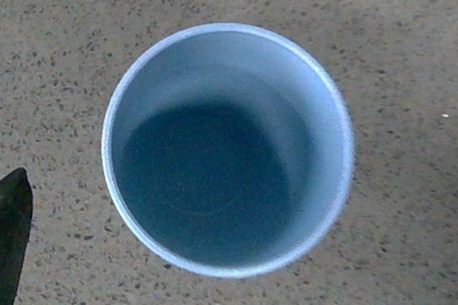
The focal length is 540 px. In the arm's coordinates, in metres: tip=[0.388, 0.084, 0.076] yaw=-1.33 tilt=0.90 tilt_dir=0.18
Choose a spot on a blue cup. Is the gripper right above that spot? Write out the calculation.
Blue cup: pixel (227, 136)
Where the gripper would land: (189, 248)
Offset right in the image ≈ 0.017 m
Offset up in the image ≈ 0.052 m
Image right, in the arm's axes = (cos(yaw), sin(yaw)) = (cos(-1.33), sin(-1.33)) = (0.238, -0.971)
Image up, in the arm's axes = (-sin(yaw), cos(yaw)) = (0.971, 0.238)
Move = offset right * image right + offset up * image up = 0.017 * (0.238, -0.971) + 0.052 * (0.971, 0.238) = (0.055, -0.004) m
Target = tip + move = (0.388, 0.084) + (0.055, -0.004) = (0.443, 0.080) m
Distance to move = sqrt(0.055^2 + (-0.004)^2) = 0.055 m
Lined up (within 0.02 m)? 0.055 >= 0.02, so no
